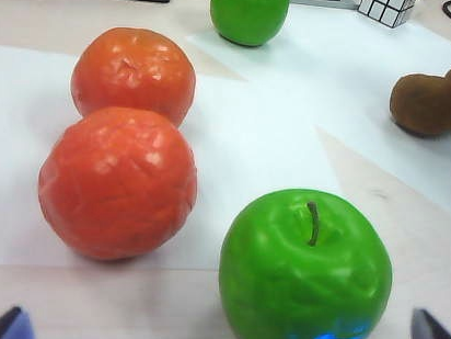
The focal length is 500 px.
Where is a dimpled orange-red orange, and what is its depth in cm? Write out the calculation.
Location: (117, 180)
Edge pixels: (76, 123), (160, 244)
Span in pixels = sqrt((160 - 76)**2 + (244 - 123)**2) = 147 px
Actual span ~ 7.2 cm
Depth = focal length * actual span / span in pixels = 500 * 7.2 / 147 = 24.5 cm
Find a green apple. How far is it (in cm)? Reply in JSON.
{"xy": [304, 269], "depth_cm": 20.7}
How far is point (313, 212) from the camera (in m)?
0.23
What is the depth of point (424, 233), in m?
0.35
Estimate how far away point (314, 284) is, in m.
0.20
